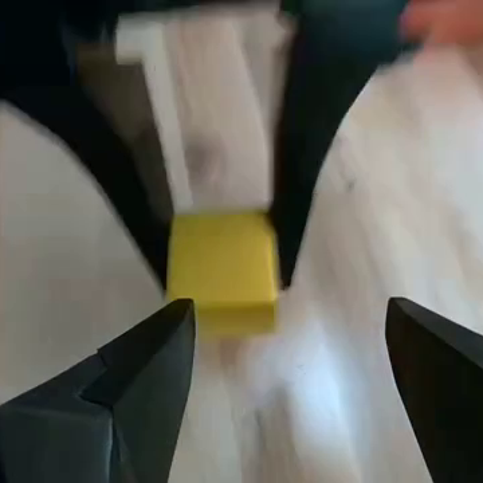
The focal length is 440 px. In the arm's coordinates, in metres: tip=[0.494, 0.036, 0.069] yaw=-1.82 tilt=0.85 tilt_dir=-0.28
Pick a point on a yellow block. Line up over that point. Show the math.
Yellow block: pixel (222, 270)
Spot straight below the gripper: (266, 374)
Gap right in the picture: about -0.017 m
Gap up in the picture: about 0.014 m
Picture right, in the arm's axes = (cos(yaw), sin(yaw)) = (cos(-1.82), sin(-1.82)) = (-0.247, -0.969)
Picture up, in the arm's axes = (-sin(yaw), cos(yaw)) = (0.969, -0.247)
Move = gap right * picture right + gap up * picture up = -0.017 * (-0.247, -0.969) + 0.014 * (0.969, -0.247) = (0.018, 0.013) m
New position = tip + move = (0.494, 0.036) + (0.018, 0.013) = (0.512, 0.049) m
Length of the move = sqrt(0.018^2 + 0.013^2) = 0.022 m
Lined up already (within 0.02 m)? 0.022 >= 0.02, so no
